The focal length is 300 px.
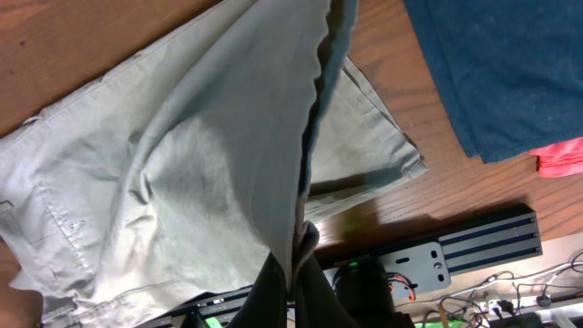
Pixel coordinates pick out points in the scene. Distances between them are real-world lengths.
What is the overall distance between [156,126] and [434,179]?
1.034 feet

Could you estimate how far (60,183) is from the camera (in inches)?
14.60

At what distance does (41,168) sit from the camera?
369 millimetres

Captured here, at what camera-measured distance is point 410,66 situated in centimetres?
29.1

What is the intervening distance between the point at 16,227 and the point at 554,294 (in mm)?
1891

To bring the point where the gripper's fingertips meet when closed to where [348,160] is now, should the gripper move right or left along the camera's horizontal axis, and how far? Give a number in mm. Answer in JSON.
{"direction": "right", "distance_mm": 67}

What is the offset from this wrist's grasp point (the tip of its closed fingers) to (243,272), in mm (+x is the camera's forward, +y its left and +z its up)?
(254, 53, -96)

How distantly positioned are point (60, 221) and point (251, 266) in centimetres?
26.5

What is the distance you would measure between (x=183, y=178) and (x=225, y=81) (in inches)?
4.59

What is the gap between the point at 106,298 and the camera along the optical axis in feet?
1.317

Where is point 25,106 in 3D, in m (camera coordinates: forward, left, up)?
(0.348, 0.312, 0.067)

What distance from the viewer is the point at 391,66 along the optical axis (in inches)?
11.54

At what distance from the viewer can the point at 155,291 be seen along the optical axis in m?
0.390

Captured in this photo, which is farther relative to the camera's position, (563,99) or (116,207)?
(116,207)

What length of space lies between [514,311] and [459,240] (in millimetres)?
1493

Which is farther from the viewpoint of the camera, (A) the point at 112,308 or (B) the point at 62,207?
(A) the point at 112,308

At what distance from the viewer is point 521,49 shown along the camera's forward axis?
0.270 metres

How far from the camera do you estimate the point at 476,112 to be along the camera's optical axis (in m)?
0.295

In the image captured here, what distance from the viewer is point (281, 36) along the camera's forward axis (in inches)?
11.17

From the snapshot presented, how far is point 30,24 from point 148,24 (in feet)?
0.431

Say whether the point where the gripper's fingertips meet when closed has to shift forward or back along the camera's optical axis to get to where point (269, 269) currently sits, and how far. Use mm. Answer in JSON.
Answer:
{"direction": "back", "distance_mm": 18}

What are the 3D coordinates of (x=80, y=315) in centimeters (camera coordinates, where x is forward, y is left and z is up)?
(41.9, 29.8, -21.9)

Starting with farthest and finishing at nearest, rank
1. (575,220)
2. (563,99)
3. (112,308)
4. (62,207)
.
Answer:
1. (112,308)
2. (62,207)
3. (575,220)
4. (563,99)

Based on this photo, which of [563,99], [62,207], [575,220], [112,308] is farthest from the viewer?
[112,308]

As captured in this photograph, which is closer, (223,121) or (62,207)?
(223,121)

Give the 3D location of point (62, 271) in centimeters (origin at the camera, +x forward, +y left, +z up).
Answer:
(40.7, 31.5, -15.1)

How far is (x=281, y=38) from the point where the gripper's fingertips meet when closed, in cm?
24.4
